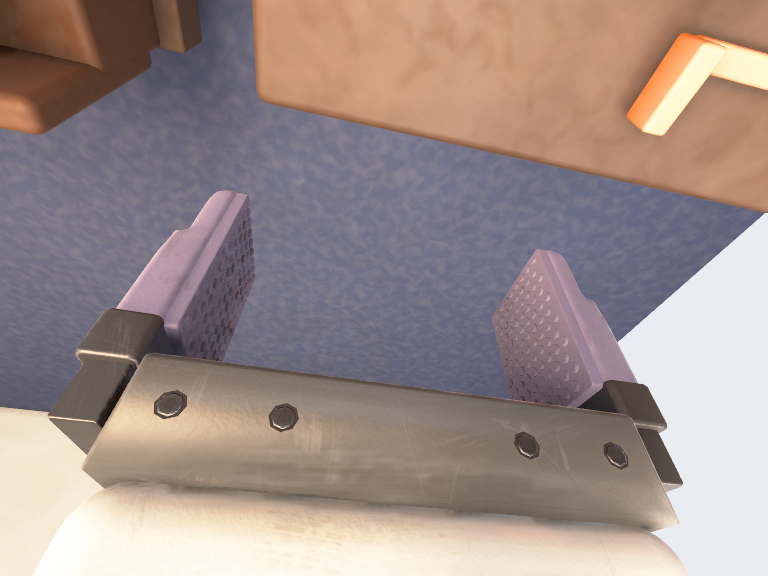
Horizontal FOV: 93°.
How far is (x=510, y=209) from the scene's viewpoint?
4.356 feet

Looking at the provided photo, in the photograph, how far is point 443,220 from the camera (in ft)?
4.497

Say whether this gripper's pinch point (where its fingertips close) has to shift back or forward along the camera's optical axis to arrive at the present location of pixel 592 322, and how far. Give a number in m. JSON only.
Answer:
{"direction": "back", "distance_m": 0.030}

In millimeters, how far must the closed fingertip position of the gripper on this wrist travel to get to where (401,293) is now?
1536

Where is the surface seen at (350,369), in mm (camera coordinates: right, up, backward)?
(-198, -481, -2144)

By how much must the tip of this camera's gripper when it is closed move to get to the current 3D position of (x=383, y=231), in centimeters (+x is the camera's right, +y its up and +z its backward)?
(-0.3, 21.2, -128.5)

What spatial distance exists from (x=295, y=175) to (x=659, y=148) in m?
1.130

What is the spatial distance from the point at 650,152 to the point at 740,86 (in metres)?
0.063

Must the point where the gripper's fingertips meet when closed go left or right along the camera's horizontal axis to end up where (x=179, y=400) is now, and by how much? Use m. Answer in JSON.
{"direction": "left", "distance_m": 0.034}

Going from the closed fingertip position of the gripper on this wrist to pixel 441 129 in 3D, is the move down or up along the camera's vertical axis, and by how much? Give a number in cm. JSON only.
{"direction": "up", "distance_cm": 11.8}

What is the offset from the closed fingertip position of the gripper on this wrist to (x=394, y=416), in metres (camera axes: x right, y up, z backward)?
(0.000, -0.031, 0.067)

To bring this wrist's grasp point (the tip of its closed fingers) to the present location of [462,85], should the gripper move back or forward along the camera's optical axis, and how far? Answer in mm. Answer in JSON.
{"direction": "forward", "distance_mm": 136}

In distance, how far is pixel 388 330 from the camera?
6.118ft

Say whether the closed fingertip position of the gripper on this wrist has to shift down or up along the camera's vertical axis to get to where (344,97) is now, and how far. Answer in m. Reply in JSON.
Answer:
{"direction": "up", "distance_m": 0.136}

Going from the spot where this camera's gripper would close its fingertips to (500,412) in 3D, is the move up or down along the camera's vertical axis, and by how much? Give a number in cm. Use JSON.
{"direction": "down", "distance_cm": 3.2}

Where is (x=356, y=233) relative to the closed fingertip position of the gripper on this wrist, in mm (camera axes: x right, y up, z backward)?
(-109, 205, -1295)

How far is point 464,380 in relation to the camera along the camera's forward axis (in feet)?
7.203

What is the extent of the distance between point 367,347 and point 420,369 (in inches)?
14.50

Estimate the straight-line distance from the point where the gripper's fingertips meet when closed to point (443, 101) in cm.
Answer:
20.1

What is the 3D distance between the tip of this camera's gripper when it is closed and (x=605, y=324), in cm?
7.0
